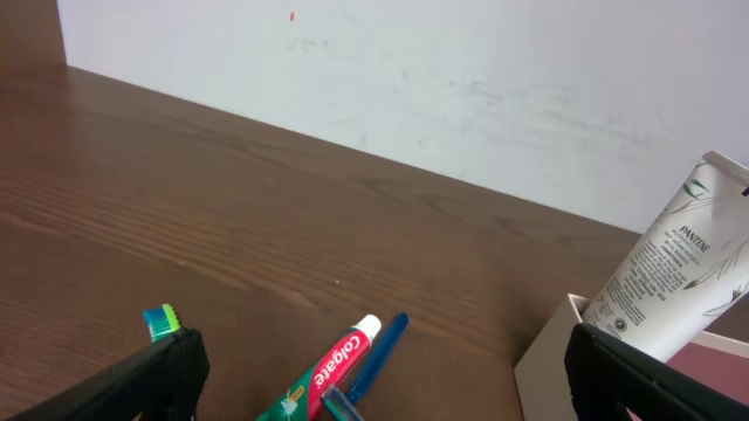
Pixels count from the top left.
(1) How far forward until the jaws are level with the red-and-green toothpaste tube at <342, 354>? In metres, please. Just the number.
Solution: 0.125
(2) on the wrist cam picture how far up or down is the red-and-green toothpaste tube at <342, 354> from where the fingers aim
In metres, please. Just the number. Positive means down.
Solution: 0.136
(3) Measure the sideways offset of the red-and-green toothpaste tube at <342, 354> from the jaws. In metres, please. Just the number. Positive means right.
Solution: -0.024
